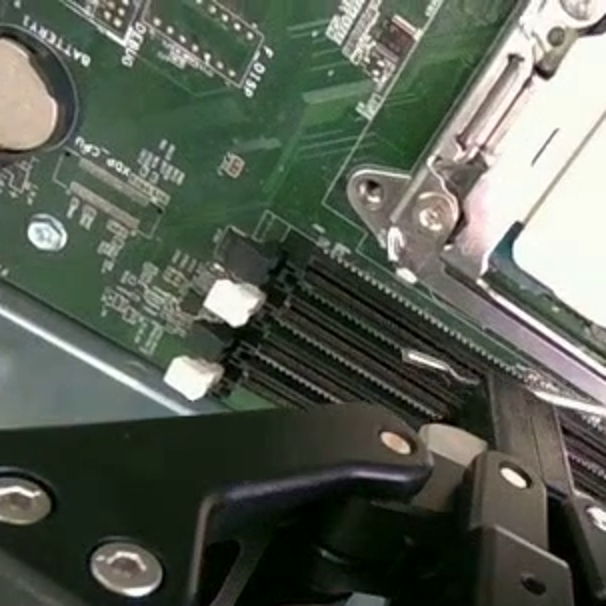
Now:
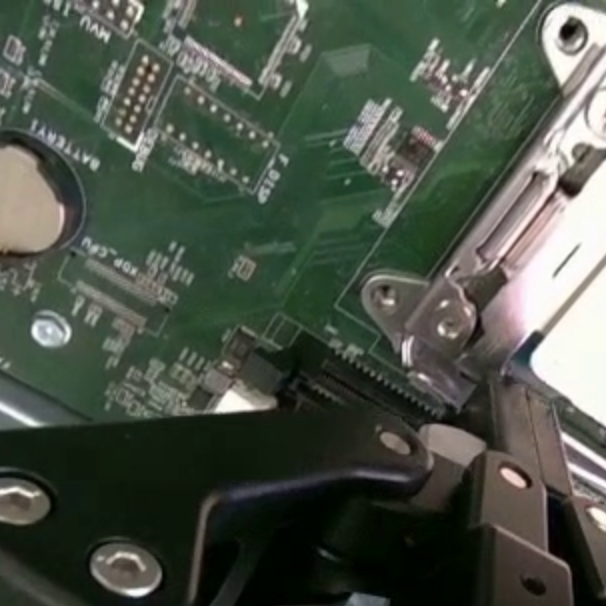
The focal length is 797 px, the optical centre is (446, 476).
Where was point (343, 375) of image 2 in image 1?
[330, 271]
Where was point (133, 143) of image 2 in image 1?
[122, 37]
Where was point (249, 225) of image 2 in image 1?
[236, 119]
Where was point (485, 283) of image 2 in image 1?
[465, 171]
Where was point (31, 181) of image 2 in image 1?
[23, 75]
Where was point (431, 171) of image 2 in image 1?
[411, 60]
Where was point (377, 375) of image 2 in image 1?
[364, 274]
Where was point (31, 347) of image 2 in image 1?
[28, 251]
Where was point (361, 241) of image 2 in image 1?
[345, 134]
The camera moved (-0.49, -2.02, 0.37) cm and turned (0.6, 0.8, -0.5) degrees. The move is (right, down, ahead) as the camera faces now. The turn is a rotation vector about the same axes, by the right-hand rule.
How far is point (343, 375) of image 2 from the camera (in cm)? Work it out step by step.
Same point in image 1: (330, 271)
Lens distortion: small
Corrected for the turn = (330, 271) rotated by (-0.6, -0.8, 0.5) degrees = (321, 278)
Shift in y = 278 - 375 = -97 px
Pixels from centre = 278 - 476 = -198 px
Depth = (focal length * move down - pixels from centre * move ahead) / shift = (797 * (-2.02) - (-198) * 0.37) / (-97) = (-1609.94 - (-73.26)) / (-97) = -1536.68 / (-97) = 15.8 cm
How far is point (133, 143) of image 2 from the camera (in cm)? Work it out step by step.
Same point in image 1: (122, 37)
Lens distortion: too large to triangulate
Estimated depth ≈ 14.1 cm
